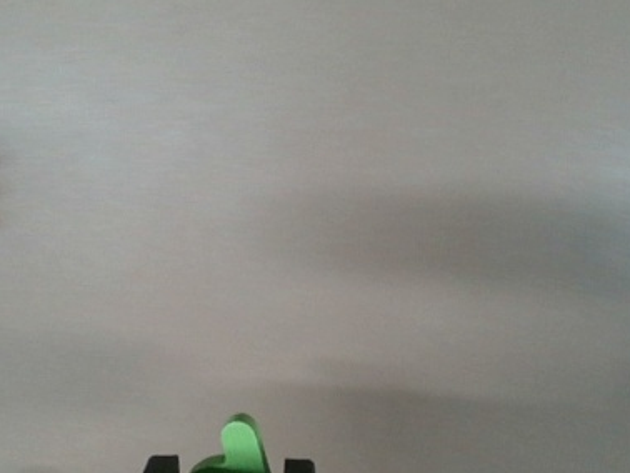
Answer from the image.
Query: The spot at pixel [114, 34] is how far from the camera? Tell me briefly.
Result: In camera coordinates, the spot at pixel [114, 34] has a depth of 9.1 inches.
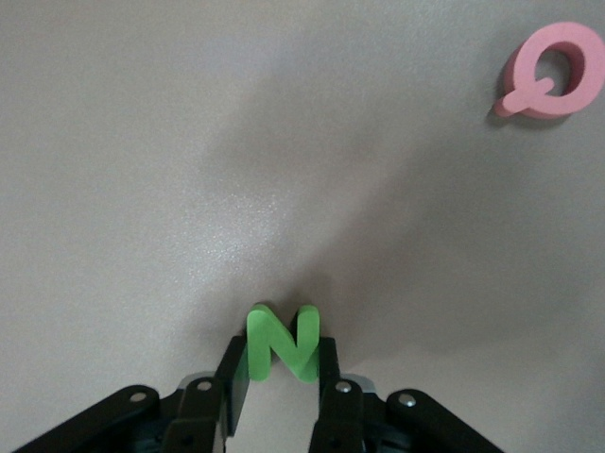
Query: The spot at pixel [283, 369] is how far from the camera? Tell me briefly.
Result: In camera coordinates, the spot at pixel [283, 369] has a depth of 6.4 inches.
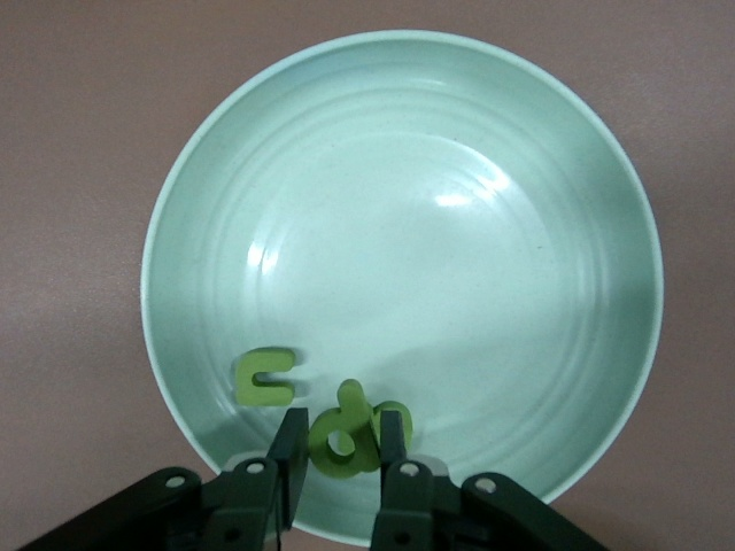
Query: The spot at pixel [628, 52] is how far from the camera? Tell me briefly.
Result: In camera coordinates, the spot at pixel [628, 52] has a depth of 7.3 inches.
